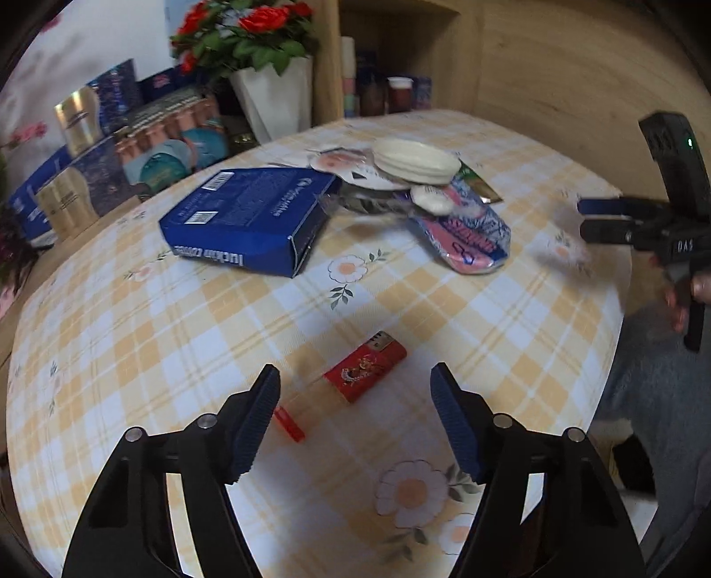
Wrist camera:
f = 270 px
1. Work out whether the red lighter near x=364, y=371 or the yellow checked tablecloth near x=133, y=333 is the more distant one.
yellow checked tablecloth
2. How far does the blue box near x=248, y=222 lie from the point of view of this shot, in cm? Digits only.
19.6
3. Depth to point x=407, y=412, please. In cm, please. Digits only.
14.3
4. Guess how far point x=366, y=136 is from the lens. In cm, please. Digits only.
43.3
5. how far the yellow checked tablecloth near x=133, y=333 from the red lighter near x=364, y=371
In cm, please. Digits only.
20.1
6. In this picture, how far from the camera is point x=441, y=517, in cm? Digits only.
10.2
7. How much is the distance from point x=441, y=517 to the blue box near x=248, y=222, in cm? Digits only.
23.4
